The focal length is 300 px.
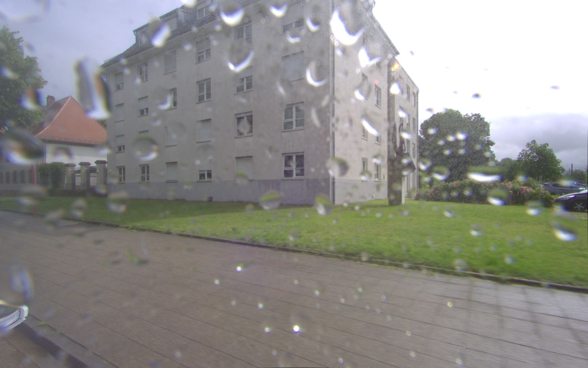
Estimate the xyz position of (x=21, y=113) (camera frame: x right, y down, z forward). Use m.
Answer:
(-12.53, -3.38, 13.80)

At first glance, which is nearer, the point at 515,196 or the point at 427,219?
the point at 427,219

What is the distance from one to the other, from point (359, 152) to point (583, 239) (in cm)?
1325

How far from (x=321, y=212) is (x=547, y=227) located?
7.53 metres

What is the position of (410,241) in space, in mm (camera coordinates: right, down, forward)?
(2605, 1109, 6732)

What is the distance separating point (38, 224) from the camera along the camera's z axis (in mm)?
11329

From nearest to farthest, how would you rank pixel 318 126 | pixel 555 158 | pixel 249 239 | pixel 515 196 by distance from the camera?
pixel 249 239
pixel 318 126
pixel 515 196
pixel 555 158

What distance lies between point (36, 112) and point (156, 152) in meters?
10.0

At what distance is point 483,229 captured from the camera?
8224 millimetres

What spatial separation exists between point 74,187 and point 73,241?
31.7 metres

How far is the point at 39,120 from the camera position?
14.5 metres

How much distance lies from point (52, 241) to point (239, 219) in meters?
5.29

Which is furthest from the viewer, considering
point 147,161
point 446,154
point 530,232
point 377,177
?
point 446,154

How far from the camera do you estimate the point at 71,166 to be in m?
33.4

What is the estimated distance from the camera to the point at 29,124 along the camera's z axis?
14248 mm

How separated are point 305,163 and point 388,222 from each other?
7691mm

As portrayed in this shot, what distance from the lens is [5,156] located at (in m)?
45.5

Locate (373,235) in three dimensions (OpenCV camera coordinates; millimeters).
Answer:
(1956, 1089, 7394)

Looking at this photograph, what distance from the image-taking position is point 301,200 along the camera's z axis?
16.9 m

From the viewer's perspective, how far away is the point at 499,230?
8110 millimetres

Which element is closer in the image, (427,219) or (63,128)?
(427,219)

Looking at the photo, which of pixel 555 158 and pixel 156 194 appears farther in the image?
pixel 555 158

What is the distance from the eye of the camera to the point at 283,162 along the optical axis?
17715mm
